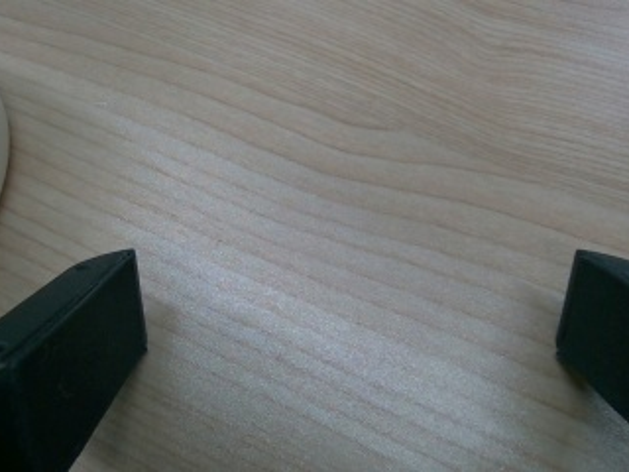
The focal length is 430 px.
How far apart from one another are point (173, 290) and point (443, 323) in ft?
0.217

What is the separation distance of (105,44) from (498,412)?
0.158 metres

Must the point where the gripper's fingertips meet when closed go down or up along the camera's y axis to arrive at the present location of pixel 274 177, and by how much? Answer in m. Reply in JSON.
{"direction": "up", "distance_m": 0.023}

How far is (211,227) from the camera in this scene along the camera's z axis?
0.113 meters

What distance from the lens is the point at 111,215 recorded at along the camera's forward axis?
0.115 meters

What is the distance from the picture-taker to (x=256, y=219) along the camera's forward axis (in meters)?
0.114

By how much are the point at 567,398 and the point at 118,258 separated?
3.89 inches

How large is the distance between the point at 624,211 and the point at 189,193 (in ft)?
0.384

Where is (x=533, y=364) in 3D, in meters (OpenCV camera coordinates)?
(0.050, 0.030, 0.098)

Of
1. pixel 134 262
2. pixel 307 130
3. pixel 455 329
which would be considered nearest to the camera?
pixel 134 262

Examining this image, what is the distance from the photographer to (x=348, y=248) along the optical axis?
11.0 centimetres

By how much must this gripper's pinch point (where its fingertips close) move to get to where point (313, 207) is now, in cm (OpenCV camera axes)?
(-0.8, -1.4, 0.2)

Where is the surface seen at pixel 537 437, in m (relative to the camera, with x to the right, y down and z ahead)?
(0.048, 0.043, 0.091)

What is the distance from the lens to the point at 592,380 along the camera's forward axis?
7.7cm

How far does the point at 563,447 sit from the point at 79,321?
0.321ft

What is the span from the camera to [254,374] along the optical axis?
0.319 feet

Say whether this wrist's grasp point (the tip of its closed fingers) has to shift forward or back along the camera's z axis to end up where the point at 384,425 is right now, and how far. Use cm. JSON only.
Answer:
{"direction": "back", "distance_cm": 2.0}

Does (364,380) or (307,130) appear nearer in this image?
(364,380)

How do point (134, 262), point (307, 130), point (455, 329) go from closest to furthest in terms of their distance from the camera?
point (134, 262), point (455, 329), point (307, 130)

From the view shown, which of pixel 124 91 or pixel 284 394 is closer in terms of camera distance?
pixel 284 394

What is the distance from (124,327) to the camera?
77 mm

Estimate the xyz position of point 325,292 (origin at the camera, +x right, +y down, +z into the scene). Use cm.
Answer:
(0.3, 1.4, 10.5)

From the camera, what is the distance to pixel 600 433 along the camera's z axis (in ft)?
0.301

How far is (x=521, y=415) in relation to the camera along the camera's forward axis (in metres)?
0.093

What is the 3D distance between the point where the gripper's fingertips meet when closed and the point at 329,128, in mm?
40

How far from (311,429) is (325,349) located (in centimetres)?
1.8

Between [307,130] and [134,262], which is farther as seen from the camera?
[307,130]
